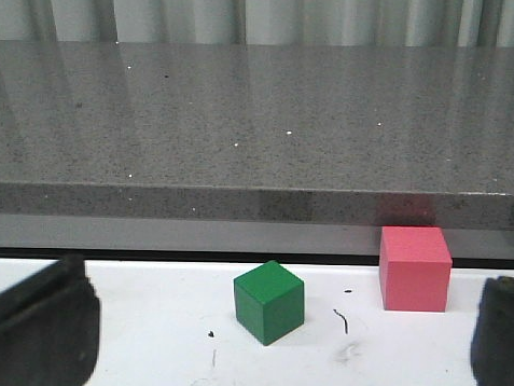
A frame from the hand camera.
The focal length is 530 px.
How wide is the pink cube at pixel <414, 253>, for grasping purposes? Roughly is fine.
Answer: 67 mm
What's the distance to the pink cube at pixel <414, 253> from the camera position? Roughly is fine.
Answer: 502 mm
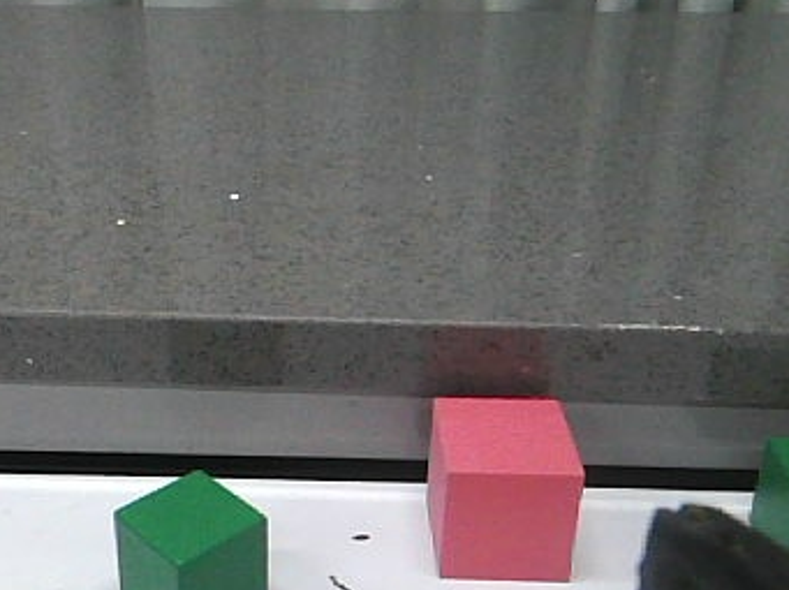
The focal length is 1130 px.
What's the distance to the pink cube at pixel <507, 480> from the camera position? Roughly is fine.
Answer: 491 mm
